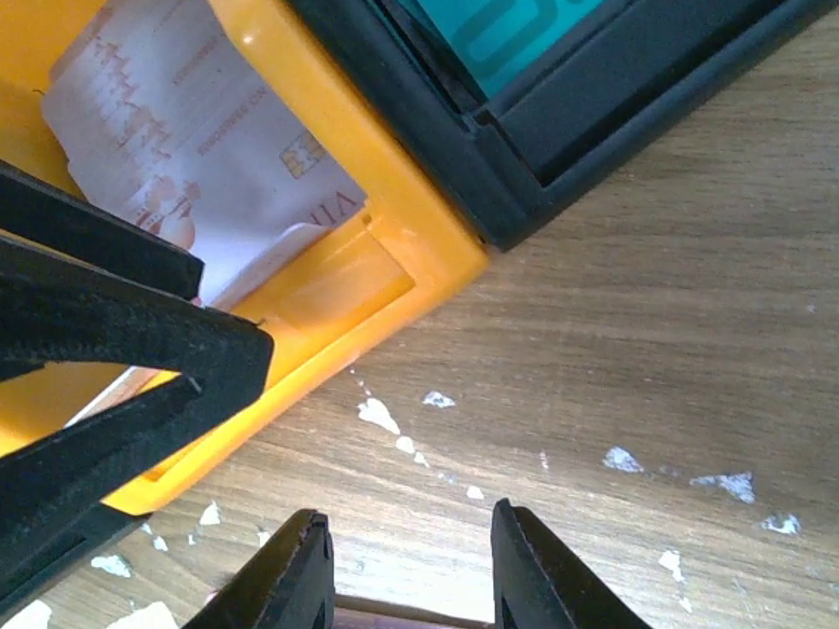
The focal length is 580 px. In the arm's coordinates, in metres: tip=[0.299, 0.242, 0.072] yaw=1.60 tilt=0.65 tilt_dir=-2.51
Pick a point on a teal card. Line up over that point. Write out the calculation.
Teal card: pixel (498, 30)
Where the gripper would land: (505, 482)
Gap right in the image ≈ 0.006 m
Gap up in the image ≈ 0.108 m
Image right, in the arm's axes = (cos(yaw), sin(yaw)) = (cos(1.60), sin(1.60)) = (-0.029, 1.000)
Image up, in the arm's axes = (-sin(yaw), cos(yaw)) = (-1.000, -0.029)
Move = gap right * image right + gap up * image up = 0.006 * (-0.029, 1.000) + 0.108 * (-1.000, -0.029) = (-0.108, 0.003) m
Goal = tip + move = (0.299, 0.242) + (-0.108, 0.003) = (0.191, 0.245) m
Length of the move = sqrt((-0.108)^2 + 0.003^2) = 0.108 m
Lined up already (within 0.02 m)? 0.108 >= 0.02, so no
